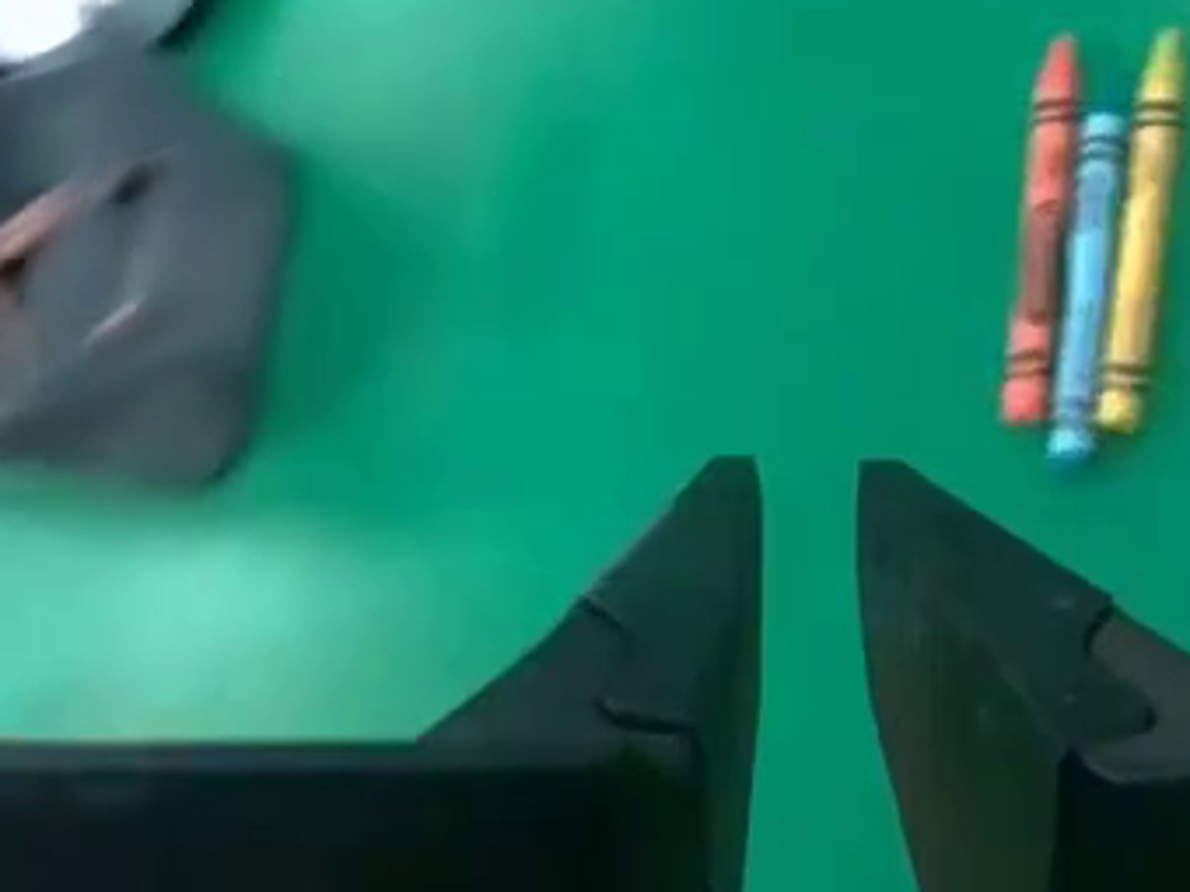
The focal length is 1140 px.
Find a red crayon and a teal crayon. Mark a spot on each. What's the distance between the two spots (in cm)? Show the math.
Red crayon: at (1027, 390), depth ≈ 24.1 cm
Teal crayon: at (1090, 250), depth ≈ 24.4 cm
Offset across the image ≈ 3.3 cm
Depth offset = 24.4 - 24.1 = 0.3 cm
Straight-line distance = √(offset across the image² + depth offset²) = √(3.3² + 0.3²) = 3.3 cm
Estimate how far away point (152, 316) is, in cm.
31.8
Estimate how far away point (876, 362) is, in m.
0.266
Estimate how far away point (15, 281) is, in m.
0.429
